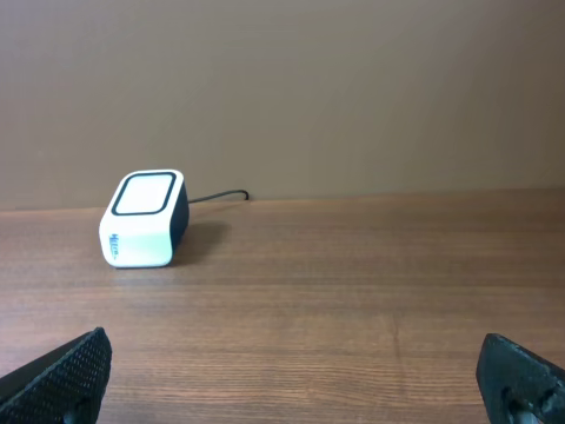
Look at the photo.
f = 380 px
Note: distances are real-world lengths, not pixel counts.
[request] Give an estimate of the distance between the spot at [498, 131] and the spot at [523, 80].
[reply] about 0.075 m
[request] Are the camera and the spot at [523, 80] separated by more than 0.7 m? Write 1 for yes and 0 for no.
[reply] 0
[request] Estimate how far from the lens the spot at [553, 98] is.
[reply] about 0.528 m
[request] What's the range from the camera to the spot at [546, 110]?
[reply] about 0.535 m
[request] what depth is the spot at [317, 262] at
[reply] about 0.460 m
